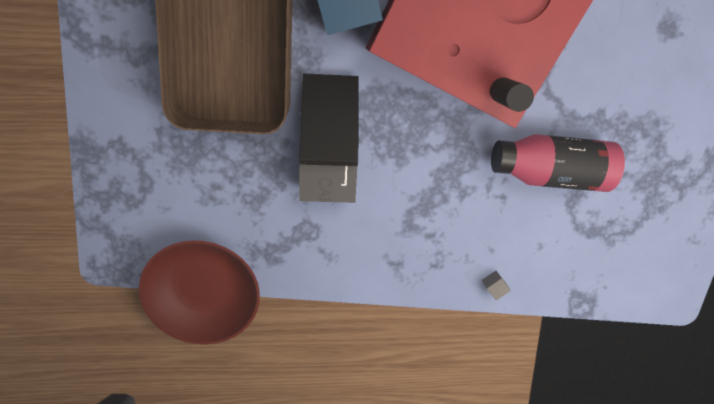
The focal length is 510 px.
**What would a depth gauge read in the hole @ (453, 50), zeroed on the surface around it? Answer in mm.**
3 mm

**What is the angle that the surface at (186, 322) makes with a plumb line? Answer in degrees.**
45°

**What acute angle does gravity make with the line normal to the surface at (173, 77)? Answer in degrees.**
88°

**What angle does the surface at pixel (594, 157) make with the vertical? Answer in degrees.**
60°

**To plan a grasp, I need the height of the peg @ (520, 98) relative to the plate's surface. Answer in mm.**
43 mm

